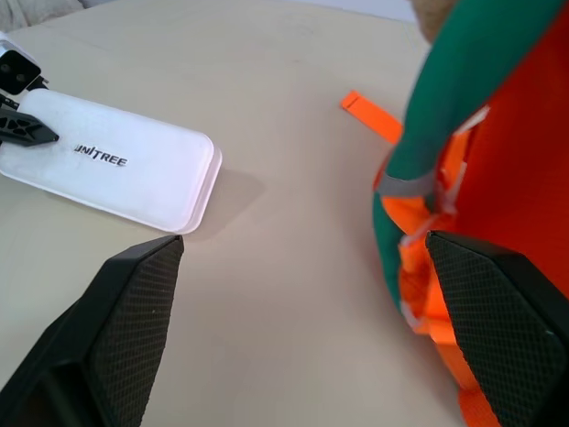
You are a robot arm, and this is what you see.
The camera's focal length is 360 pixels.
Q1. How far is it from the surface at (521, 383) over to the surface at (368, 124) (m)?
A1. 0.35 m

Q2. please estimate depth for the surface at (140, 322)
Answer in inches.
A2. 3 in

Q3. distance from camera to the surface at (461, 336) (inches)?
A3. 3 in

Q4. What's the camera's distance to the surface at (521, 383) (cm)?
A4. 6 cm

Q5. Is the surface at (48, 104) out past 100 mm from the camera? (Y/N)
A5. Y

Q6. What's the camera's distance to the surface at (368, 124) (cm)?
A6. 39 cm

